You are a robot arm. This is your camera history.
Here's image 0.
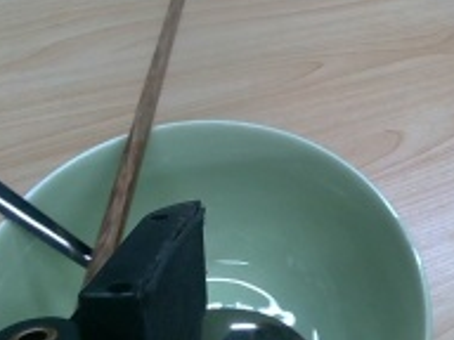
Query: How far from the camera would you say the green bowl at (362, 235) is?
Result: It's roughly 15.7 cm from the lens.
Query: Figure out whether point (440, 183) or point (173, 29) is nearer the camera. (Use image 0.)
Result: The nearer one is point (440, 183).
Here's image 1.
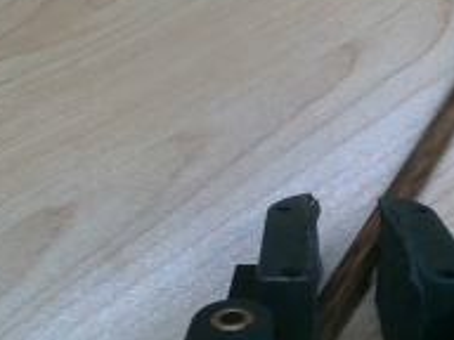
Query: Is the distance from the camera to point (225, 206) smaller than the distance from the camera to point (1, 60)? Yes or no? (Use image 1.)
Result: Yes
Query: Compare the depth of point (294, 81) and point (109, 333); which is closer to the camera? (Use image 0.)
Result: Point (109, 333), it seems.
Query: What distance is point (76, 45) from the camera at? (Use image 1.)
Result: It's about 14.7 cm away.
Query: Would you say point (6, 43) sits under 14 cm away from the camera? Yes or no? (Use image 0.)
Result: No
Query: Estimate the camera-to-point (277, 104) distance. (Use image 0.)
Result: Approximately 27.6 cm.
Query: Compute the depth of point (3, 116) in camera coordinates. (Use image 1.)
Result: I'd estimate 13.8 cm.
